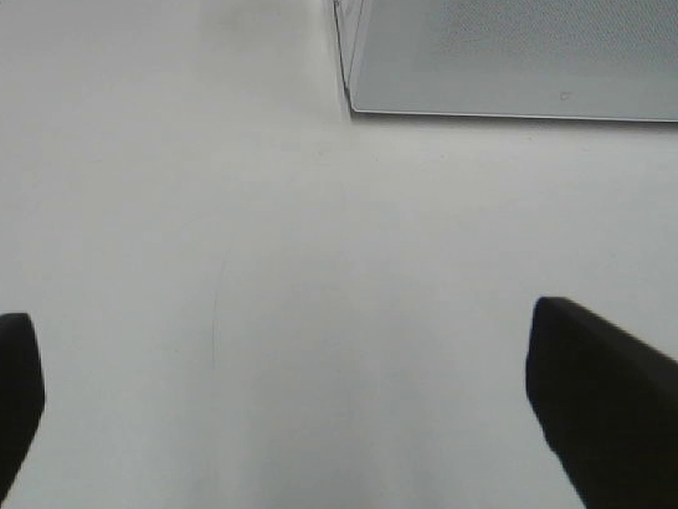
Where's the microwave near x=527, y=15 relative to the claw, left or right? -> right
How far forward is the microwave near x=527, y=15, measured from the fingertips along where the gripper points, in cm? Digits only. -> 36.3
